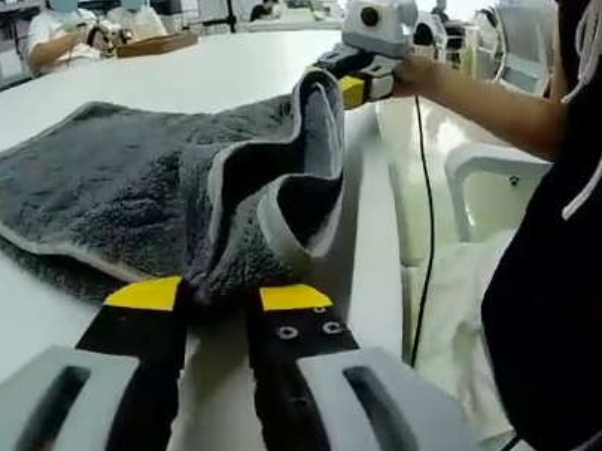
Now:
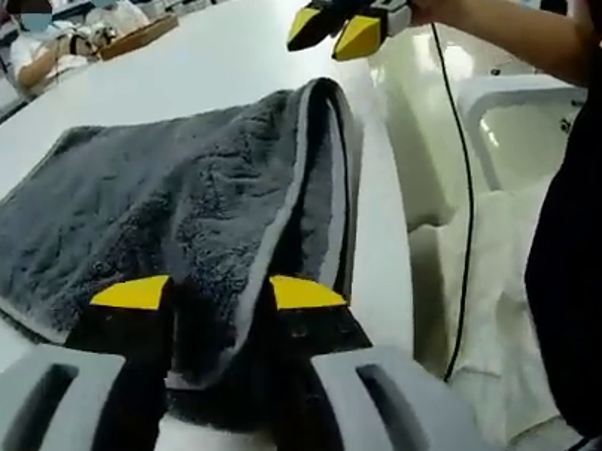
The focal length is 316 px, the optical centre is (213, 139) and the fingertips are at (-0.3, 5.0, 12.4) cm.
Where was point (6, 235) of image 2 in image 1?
[15, 177]
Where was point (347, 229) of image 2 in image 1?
[338, 235]
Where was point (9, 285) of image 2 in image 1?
[18, 216]
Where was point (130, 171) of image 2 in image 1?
[154, 145]
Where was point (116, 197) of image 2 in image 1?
[140, 163]
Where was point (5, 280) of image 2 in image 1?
[13, 212]
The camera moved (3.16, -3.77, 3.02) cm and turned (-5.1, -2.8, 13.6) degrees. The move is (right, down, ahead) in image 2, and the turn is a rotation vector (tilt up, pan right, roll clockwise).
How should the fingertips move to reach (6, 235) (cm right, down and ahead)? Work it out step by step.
Match in image 1: (15, 177)
Lens distortion: too large to triangulate
Estimated depth ≈ 24.5 cm
Right of the camera ≈ -19.9 cm
Down from the camera ≈ 9.2 cm
From the fingertips = (right, down, depth) − fingertips = (-19.9, 9.2, 24.5) − (-0.3, 5.0, 12.4) = (-19.6, 4.2, 12.1) cm
Between the fingers? no
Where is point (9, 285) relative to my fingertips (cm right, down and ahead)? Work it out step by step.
Match in image 1: (18, 216)
Lens distortion: too large to triangulate
Estimated depth ≈ 18.6 cm
Right of the camera ≈ -15.7 cm
Down from the camera ≈ 11.2 cm
From the fingertips = (right, down, depth) − fingertips = (-15.7, 11.2, 18.6) − (-0.3, 5.0, 12.4) = (-15.4, 6.2, 6.2) cm
Between the fingers? no
